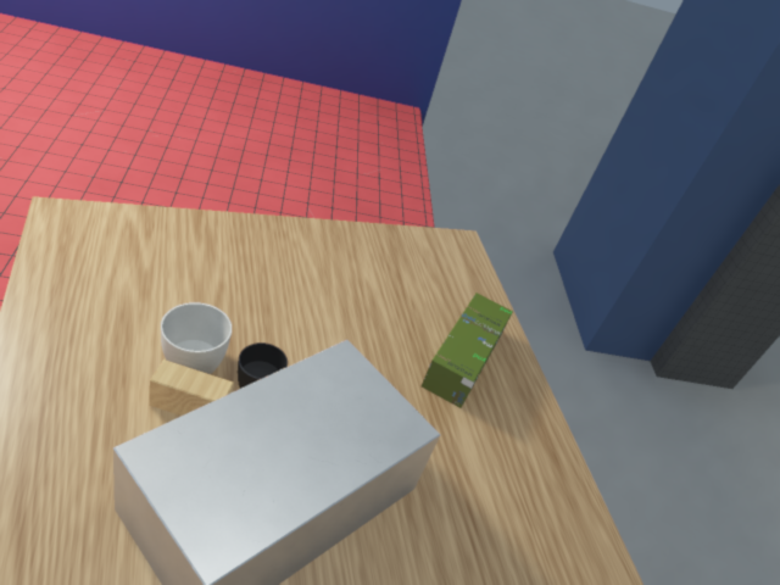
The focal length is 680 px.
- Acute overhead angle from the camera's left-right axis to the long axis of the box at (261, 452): 42 degrees
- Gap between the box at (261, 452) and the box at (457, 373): 7.0 cm
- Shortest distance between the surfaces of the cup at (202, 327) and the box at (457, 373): 15.3 cm
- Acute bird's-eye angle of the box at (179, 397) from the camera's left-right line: 12 degrees
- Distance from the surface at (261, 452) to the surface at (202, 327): 15.8 cm
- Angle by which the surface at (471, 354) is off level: 0 degrees
